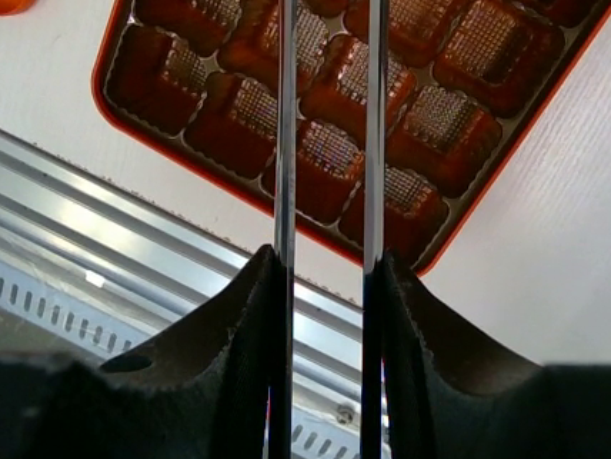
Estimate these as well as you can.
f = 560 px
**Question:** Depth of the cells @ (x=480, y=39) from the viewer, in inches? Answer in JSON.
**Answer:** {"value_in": 10.1}

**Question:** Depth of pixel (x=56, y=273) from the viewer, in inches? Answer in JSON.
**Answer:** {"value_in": 15.3}

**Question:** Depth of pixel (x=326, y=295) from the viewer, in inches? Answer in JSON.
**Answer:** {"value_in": 13.7}

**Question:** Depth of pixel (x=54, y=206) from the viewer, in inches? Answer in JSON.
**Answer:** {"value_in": 14.5}

